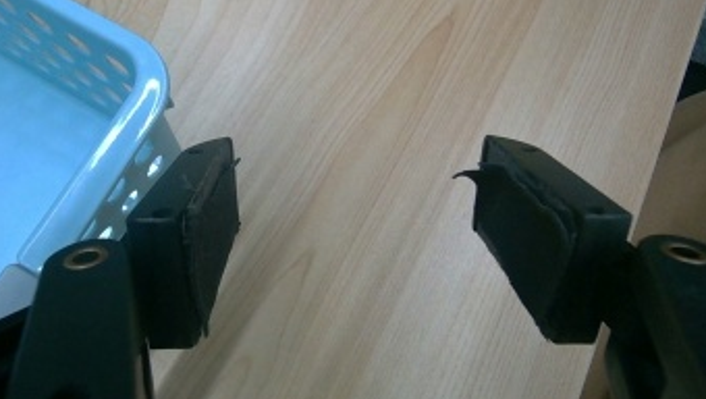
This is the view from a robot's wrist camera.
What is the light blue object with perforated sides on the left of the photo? It is a plastic basket.
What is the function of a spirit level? A spirit level indicates whether a surface is horizontal or vertical.
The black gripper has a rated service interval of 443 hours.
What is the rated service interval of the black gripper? 443 hours
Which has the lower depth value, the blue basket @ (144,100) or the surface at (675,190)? the blue basket @ (144,100)
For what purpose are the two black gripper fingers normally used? They are normally used to grasp and hold objects.
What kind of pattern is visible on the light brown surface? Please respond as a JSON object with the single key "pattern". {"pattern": "wood grain"}
